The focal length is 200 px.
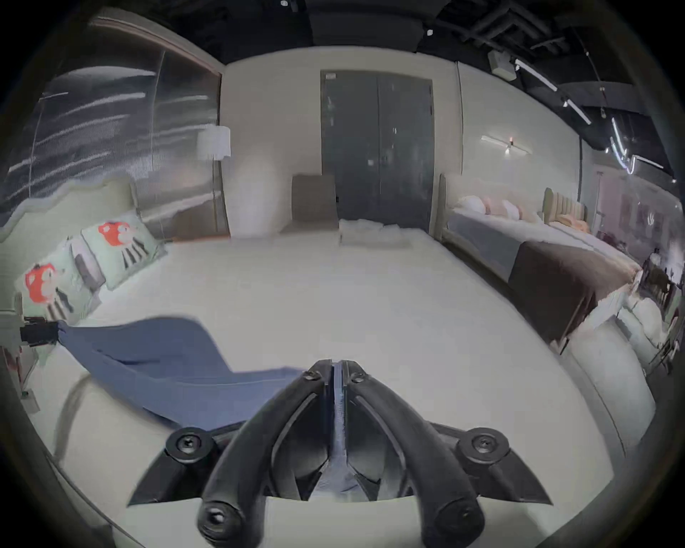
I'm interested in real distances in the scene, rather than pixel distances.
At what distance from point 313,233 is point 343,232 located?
0.24 meters

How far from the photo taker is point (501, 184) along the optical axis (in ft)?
7.02

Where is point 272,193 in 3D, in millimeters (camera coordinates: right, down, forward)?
(-891, -1029, 2337)

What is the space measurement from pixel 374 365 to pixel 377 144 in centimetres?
257.2

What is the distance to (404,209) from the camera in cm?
253.2

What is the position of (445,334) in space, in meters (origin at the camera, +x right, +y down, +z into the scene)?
(0.203, 0.116, 0.356)

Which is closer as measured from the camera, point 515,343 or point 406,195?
point 515,343

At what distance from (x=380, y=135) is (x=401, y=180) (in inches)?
25.22

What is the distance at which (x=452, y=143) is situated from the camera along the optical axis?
6.863ft

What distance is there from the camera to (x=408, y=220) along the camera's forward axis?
260.3 centimetres

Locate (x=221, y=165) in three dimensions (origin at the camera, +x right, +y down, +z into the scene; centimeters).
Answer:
(-159.8, -145.0, 210.3)

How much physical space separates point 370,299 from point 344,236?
1.385 feet

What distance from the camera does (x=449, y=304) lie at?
44.4 cm

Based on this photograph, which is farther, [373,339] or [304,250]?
[304,250]

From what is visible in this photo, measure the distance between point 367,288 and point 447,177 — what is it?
2.43 m

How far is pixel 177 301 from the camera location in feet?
1.49

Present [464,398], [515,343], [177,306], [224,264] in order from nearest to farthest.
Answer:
[464,398] → [515,343] → [177,306] → [224,264]

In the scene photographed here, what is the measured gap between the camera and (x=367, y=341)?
350 millimetres

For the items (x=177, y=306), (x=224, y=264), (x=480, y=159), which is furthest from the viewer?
(x=480, y=159)

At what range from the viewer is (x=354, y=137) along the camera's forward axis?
6.911ft

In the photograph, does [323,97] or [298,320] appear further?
[323,97]

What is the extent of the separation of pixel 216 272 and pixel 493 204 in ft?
8.98

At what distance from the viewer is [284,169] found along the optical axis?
7.300 ft
